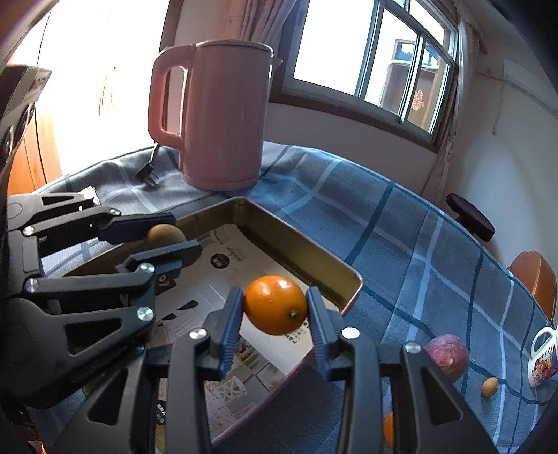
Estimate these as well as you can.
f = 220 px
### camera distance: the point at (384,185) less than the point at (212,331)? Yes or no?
No

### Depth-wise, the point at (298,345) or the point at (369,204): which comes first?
Of the point at (298,345) and the point at (369,204), the one in front from the camera's view is the point at (298,345).

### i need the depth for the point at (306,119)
In camera coordinates, the point at (306,119) has a depth of 40.4 inches.

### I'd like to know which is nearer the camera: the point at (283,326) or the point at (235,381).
Of the two, the point at (283,326) and the point at (235,381), the one nearest the camera is the point at (283,326).

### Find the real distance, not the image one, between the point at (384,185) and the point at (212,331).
The point at (384,185) and the point at (212,331) sit about 13.4 inches from each other.

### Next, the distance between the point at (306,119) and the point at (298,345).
Taking depth into account, the point at (306,119) and the point at (298,345) are 45.5 inches apart.

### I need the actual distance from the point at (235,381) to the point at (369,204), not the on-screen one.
The actual distance between the point at (235,381) and the point at (369,204) is close to 11.4 inches.

